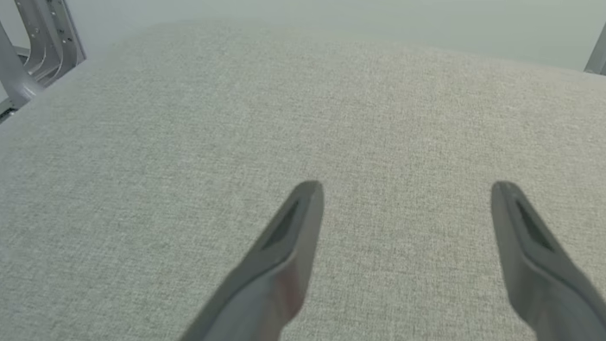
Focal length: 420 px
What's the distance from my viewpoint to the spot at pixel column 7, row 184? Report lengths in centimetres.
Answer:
Around 26.6 centimetres
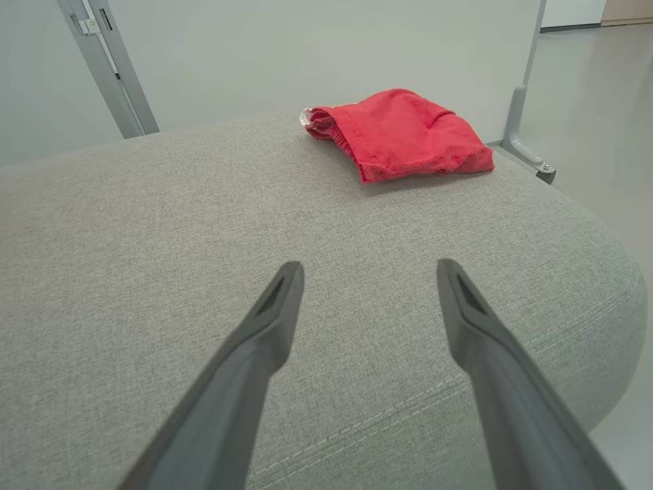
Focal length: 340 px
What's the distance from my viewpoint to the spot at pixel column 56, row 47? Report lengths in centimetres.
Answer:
Around 58.8 centimetres
